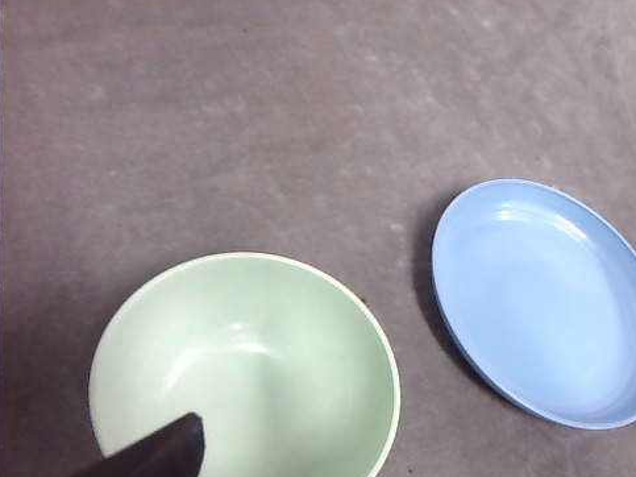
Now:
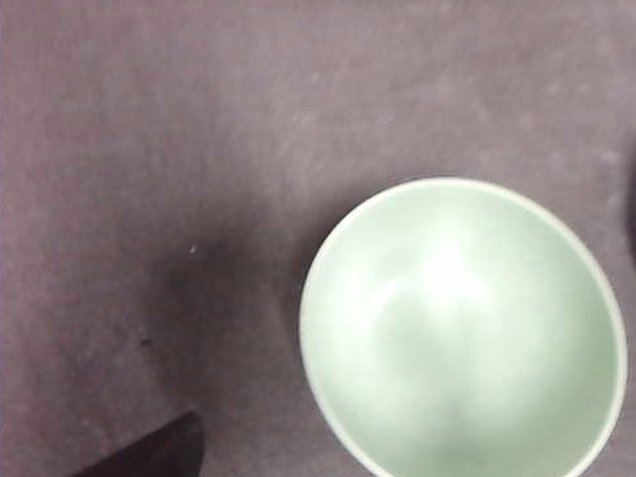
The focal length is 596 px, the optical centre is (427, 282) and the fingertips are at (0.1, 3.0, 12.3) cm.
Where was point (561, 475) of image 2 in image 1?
out of view
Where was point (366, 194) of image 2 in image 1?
[158, 272]
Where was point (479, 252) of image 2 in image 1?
[275, 315]
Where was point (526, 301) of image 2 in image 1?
[319, 354]
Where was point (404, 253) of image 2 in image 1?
[200, 323]
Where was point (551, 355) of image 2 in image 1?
[343, 398]
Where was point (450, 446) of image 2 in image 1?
out of view
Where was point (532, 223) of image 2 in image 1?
[318, 284]
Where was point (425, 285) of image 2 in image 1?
[225, 350]
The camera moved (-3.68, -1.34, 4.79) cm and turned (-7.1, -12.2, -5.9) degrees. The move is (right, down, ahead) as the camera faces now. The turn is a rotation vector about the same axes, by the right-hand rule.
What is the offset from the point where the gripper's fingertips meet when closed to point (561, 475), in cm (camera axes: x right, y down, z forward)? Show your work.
Same point in image 1: out of view, so can't triangulate
Depth ≈ 23.3 cm
Right of the camera = (x - centre x) × depth / focal length = (561 - 427) × 23.3 / 596 = 5.2 cm
Down from the camera = (y - centre y) × depth / focal length = (475 - 282) × 23.3 / 596 = 7.5 cm
From the fingertips = (right, down, depth) - fingertips = (5.2, 7.5, 23.3) - (0.1, 3.0, 12.3) = (5.1, 4.5, 11.0) cm
Between the fingers? no
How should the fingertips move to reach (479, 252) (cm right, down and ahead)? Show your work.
Same point in image 1: (275, 315)
Lens distortion: small
With the camera's turn undone = (275, 315) rotated by (7.1, 12.2, 5.9) degrees = (406, 232)
Parallax in x = 406 - 479 = -73 px
Pixels from centre = 406 - 427 = -21 px
Depth = (focal length × move right - pixels from centre × move ahead) / parallax = (596 × (-3.68) - (-21) × 4.79) / (-73) = (-2193.28 - (-100.59)) / (-73) = -2092.69 / (-73) = 28.7 cm
Right of the camera = (x - centre x) × depth / focal length = (479 - 427) × 28.7 / 596 = 2.5 cm
Down from the camera = (y - centre y) × depth / focal length = (252 - 282) × 28.7 / 596 = -1.4 cm
From the fingertips = (right, down, depth) - fingertips = (2.5, -1.4, 28.7) - (0.1, 3.0, 12.3) = (2.4, -4.4, 16.4) cm
Between the fingers? no
